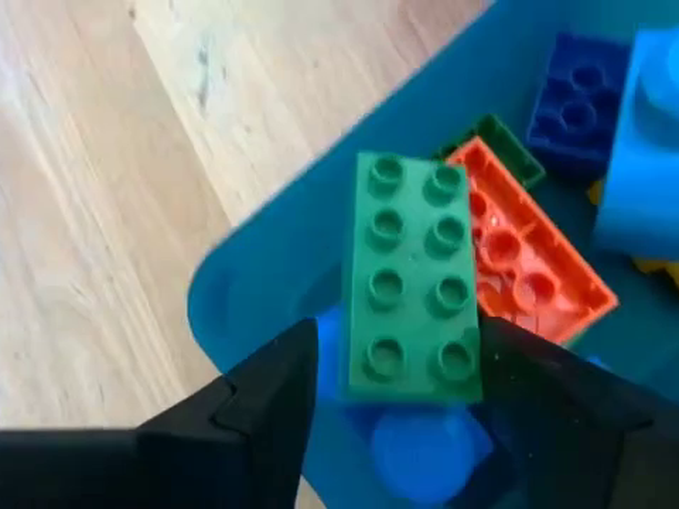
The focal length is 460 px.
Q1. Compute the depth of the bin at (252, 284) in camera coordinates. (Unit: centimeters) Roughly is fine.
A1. 14 centimeters or so.

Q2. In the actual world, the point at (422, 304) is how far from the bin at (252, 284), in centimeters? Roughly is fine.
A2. About 6 centimeters, straight-line.

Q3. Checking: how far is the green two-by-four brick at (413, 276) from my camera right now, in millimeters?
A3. Somewhere near 110 millimeters.

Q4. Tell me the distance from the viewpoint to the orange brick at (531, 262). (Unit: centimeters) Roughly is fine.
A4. Around 13 centimeters.

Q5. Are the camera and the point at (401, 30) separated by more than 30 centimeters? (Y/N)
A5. N

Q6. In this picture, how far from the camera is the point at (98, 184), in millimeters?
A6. 215 millimeters from the camera.

